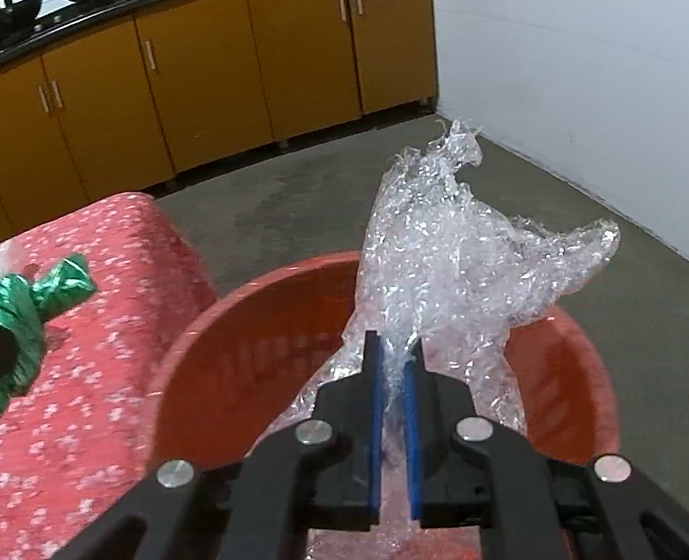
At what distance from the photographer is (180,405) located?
270 millimetres

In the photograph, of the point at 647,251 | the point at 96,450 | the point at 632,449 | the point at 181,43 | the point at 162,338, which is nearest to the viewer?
the point at 96,450

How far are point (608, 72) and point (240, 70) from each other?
1.249m

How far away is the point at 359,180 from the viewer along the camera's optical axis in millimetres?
1517

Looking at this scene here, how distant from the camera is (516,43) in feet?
4.039

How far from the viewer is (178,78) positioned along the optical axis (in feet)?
4.666

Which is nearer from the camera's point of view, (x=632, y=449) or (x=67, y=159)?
(x=632, y=449)

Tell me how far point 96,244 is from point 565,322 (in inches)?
17.52

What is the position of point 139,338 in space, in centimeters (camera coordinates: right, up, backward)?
(-16.0, -4.8, -32.0)

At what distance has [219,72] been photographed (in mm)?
1470

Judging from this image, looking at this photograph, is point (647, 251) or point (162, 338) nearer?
point (162, 338)

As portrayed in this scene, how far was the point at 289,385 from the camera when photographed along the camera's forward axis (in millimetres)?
376

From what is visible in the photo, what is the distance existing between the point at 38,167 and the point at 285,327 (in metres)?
1.599

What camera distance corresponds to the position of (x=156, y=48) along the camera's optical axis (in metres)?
1.327

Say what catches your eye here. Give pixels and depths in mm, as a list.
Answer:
- red basket [221,335]: 315 mm

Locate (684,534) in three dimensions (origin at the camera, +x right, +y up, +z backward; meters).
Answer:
(0.051, -0.042, -0.046)

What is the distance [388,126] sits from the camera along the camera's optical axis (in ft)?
6.100

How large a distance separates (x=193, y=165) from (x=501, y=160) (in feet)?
3.845
